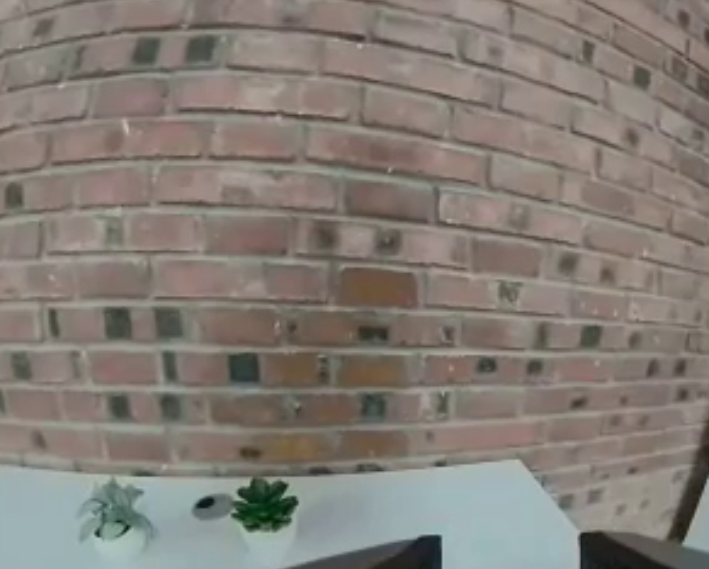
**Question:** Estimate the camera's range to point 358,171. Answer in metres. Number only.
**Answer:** 0.506

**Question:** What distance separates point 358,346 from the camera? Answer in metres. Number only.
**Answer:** 0.528

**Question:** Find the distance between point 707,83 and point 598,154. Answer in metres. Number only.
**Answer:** 0.343

